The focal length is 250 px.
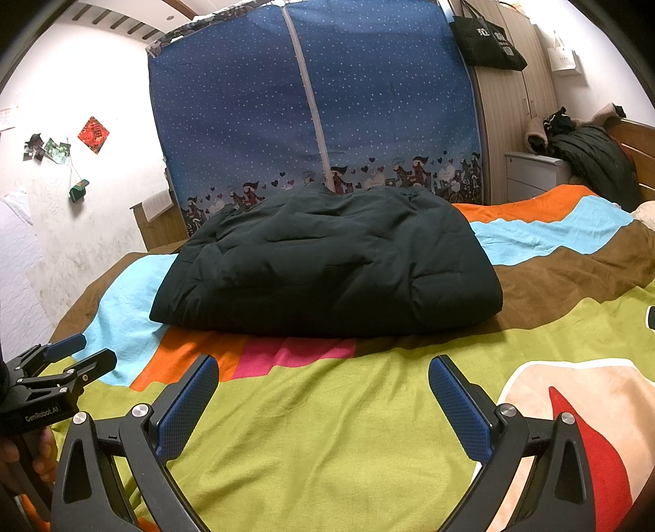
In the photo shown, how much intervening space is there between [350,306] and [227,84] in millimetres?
1119

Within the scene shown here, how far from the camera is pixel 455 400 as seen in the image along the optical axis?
0.080m

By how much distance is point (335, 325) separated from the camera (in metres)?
0.292

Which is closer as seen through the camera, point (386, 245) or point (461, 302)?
point (461, 302)

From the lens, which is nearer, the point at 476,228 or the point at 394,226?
the point at 394,226

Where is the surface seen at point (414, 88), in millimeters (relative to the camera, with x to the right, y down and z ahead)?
(383, -834, 787)

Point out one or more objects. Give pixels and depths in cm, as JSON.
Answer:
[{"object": "colourful bedspread", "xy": [327, 429], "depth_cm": 20.1}, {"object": "dark green padded jacket", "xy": [327, 266], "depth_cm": 28.3}]

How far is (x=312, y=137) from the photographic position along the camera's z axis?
89.5 centimetres

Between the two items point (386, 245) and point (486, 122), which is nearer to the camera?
point (386, 245)

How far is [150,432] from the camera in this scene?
0.056 meters

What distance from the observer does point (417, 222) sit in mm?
318

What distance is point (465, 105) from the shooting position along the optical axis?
0.827 meters

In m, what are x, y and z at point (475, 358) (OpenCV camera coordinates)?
(0.163, 0.082, 0.228)

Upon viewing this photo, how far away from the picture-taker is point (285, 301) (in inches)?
11.68

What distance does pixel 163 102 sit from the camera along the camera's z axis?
79.4 cm

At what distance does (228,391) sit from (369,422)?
166 mm

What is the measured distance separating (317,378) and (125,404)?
10.96 inches

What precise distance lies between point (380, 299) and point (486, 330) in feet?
0.467
